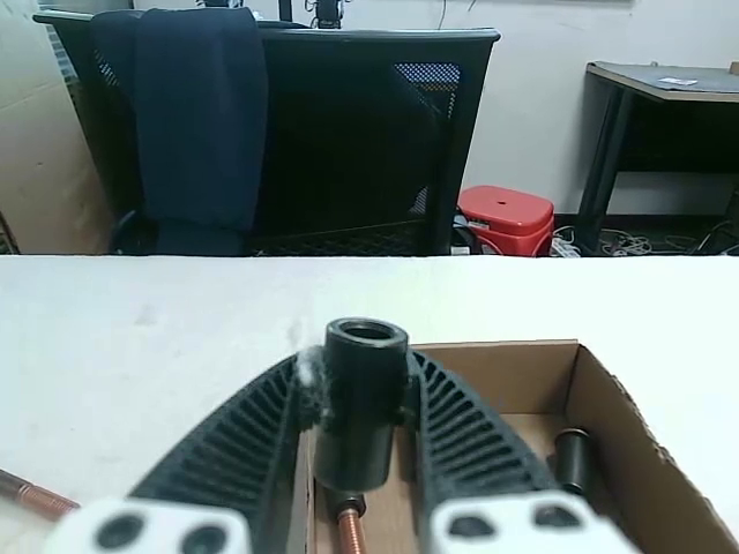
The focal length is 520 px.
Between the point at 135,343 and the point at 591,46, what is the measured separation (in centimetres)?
288.7

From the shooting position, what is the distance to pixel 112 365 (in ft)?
1.15

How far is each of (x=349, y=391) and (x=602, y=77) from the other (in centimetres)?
295.7

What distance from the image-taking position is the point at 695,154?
2.86 meters

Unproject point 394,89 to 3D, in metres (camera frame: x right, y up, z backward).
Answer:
(0.018, 0.224, -0.622)

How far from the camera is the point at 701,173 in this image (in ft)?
9.79

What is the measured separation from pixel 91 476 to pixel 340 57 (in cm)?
45.9

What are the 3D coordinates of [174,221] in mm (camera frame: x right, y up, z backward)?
(-224, 62, -572)

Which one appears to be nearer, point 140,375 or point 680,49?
point 140,375

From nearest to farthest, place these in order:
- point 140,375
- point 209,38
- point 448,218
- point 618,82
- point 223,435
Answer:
point 223,435, point 140,375, point 209,38, point 448,218, point 618,82

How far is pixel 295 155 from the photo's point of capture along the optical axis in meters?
0.65

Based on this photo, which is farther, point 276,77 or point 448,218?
point 448,218

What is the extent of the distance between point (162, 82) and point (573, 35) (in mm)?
2638

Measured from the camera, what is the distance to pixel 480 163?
290.2 centimetres

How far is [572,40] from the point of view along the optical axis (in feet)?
8.68

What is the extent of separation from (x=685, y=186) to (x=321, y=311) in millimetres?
3216

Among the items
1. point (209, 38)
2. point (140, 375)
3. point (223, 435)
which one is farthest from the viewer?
point (209, 38)

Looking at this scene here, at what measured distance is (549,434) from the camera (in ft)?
1.03

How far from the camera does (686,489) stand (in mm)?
226

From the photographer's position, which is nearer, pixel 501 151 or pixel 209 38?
pixel 209 38

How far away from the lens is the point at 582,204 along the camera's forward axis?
3096 millimetres

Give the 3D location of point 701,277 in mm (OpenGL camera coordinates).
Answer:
(322, 0, -523)

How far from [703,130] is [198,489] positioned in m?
3.33
